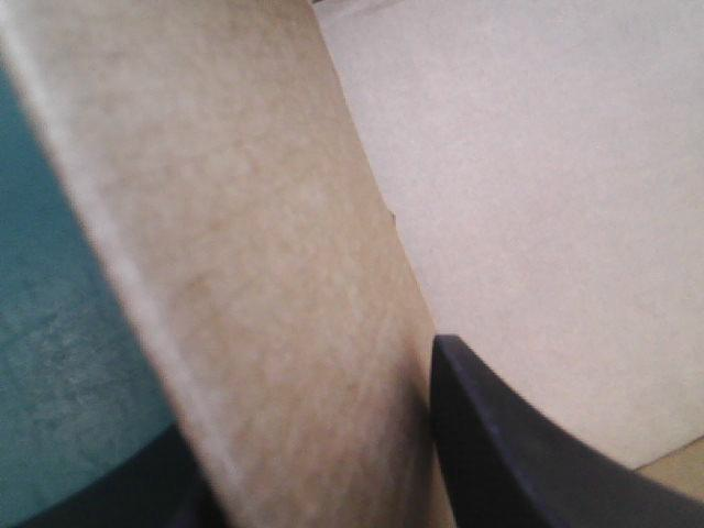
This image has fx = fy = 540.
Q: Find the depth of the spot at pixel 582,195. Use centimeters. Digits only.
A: 18.0
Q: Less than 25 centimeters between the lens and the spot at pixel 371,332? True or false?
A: true
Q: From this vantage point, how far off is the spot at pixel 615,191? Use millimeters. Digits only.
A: 181
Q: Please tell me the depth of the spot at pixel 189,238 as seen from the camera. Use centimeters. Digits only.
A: 6.2
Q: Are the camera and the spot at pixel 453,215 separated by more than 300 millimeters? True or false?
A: false
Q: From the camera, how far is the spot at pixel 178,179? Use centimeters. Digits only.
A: 6.4
